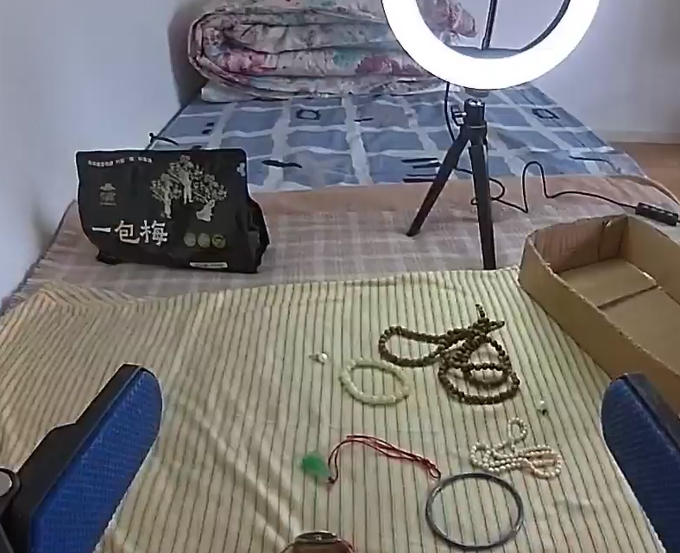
Comparing the surface at x=217, y=396 with the surface at x=124, y=267, the object at greater depth is the surface at x=124, y=267.
The real-world distance between the surface at x=624, y=47 and the surface at x=49, y=25 is approximately 195.0 cm.
Measured from the camera, the closer of the surface at x=154, y=3 and the surface at x=624, y=47 is the surface at x=154, y=3.
The surface at x=22, y=438 sits 40.9 cm from the camera.
Between the surface at x=154, y=88 and the surface at x=49, y=25, the object deeper in the scene is the surface at x=154, y=88.
The actual distance between the surface at x=217, y=396 and the surface at x=124, y=267 is close to 27.4 cm.
